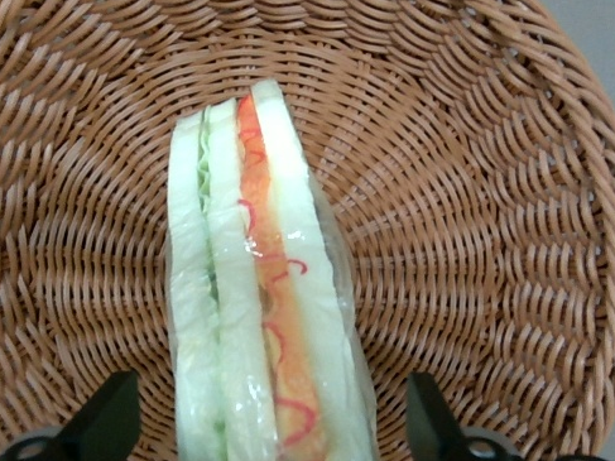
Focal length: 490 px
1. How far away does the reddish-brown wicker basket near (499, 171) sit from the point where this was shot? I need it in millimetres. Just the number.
213
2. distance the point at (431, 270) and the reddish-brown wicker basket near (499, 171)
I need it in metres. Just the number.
0.053
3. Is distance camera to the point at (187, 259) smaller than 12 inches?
Yes.
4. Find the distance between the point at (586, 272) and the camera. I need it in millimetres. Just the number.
190
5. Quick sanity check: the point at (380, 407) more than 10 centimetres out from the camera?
Yes.
